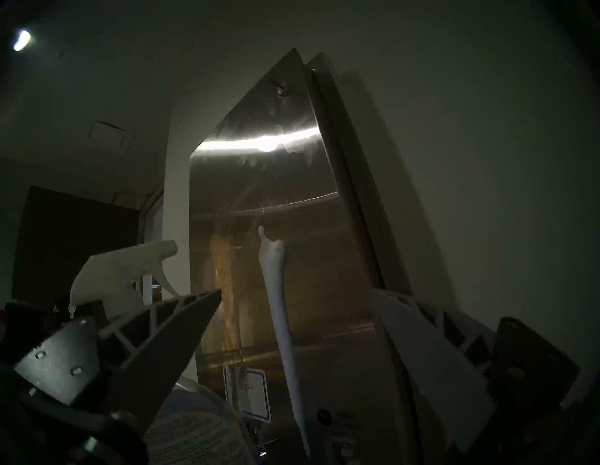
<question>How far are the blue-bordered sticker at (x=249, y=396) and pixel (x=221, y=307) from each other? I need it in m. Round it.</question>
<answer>It comes to 0.12 m.</answer>
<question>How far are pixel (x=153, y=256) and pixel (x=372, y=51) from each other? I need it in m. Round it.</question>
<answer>It comes to 0.37 m.</answer>
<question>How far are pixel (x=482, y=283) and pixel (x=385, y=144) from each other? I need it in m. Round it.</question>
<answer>It comes to 0.17 m.</answer>
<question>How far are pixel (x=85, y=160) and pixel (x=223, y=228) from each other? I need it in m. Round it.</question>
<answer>It comes to 1.87 m.</answer>
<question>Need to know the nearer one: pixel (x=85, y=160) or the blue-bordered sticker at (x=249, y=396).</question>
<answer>The blue-bordered sticker at (x=249, y=396), by the look of it.</answer>
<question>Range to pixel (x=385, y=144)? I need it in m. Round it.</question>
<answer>Around 0.25 m.</answer>
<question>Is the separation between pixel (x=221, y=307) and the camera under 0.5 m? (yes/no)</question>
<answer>Yes</answer>
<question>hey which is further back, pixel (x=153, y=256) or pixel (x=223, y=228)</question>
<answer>Pixel (x=223, y=228) is more distant.</answer>
